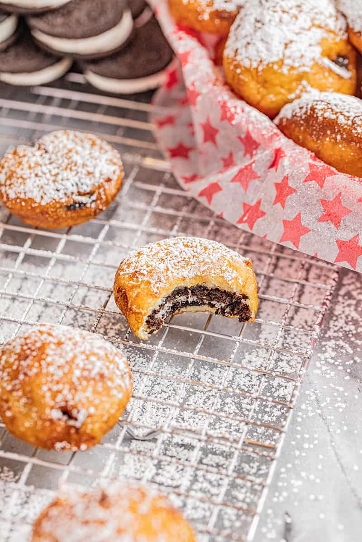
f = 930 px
the dark chocolate cookie interior at (199, 300) camera range: 0.39 m.
est. distance the dark chocolate cookie interior at (199, 300) to the point at (326, 246): 0.06 m.
Euclidean the oreo cookie at (133, 63)–the point at (100, 362): 0.19 m.
the oreo cookie at (133, 63) distance from lens: 0.47 m.
depth of the point at (215, 265): 0.38 m.
